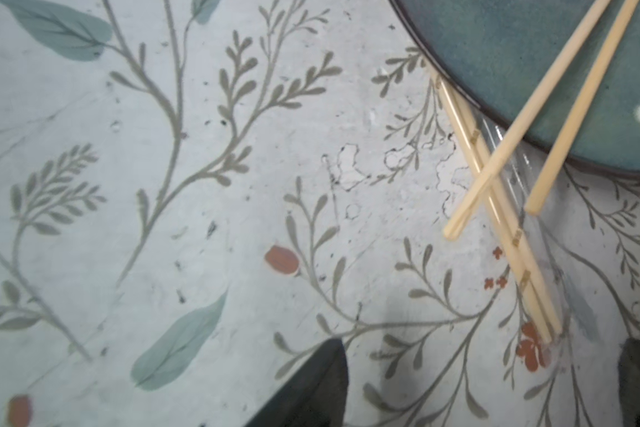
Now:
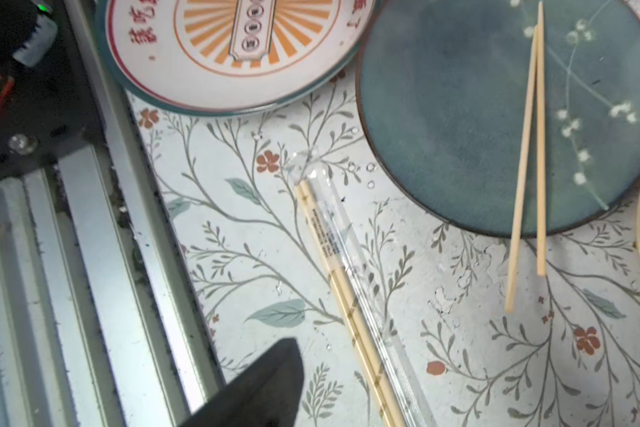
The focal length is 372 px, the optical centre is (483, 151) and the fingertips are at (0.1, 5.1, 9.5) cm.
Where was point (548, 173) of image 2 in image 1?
[603, 81]
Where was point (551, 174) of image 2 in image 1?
[606, 86]
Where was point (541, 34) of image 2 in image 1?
out of view
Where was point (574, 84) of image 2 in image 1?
out of view
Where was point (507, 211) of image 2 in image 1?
[518, 92]
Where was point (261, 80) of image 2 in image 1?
out of view
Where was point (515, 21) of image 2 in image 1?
out of view
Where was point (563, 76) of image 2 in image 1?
out of view
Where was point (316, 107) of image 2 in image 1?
out of view
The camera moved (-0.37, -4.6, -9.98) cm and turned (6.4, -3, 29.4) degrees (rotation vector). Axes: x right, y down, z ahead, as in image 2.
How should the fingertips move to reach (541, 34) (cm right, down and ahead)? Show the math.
In image 1: out of view, so can't triangulate
Estimated depth ≈ 28.5 cm
Right of the camera ≈ 4.5 cm
Down from the camera ≈ -8.3 cm
Offset = (right, down, depth) - fingertips = (4.5, -8.3, 28.5) - (0.1, 5.1, 9.5) = (4.4, -13.4, 19.0) cm
Between the fingers? no
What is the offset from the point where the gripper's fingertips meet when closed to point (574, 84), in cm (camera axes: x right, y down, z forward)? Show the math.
In image 1: out of view, so can't triangulate
Estimated depth ≈ 28.0 cm
Right of the camera ≈ 6.9 cm
Down from the camera ≈ -4.7 cm
Offset = (right, down, depth) - fingertips = (6.9, -4.7, 28.0) - (0.1, 5.1, 9.5) = (6.8, -9.8, 18.5) cm
Between the fingers? no
